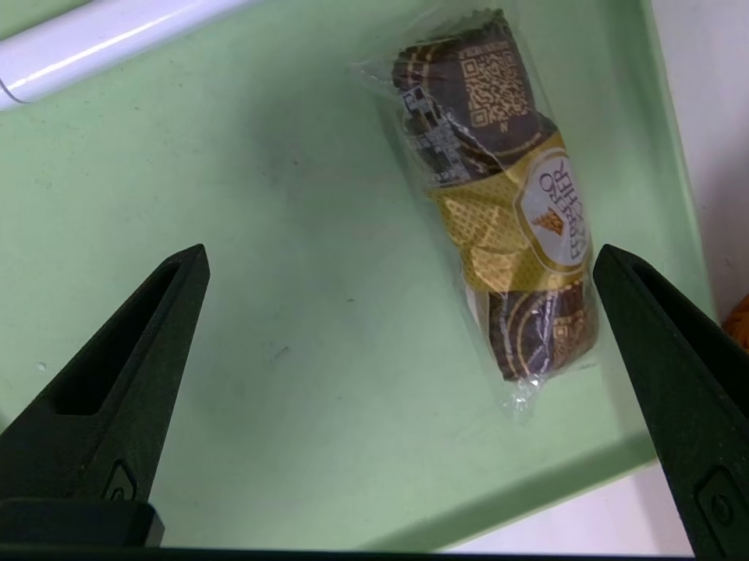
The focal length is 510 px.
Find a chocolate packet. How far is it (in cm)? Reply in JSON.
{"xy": [481, 137], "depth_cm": 13.7}
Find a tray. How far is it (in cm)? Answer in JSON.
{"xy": [346, 445], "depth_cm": 20.7}
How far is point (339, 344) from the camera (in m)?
0.192
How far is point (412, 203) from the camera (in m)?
0.176
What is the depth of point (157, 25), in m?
0.138
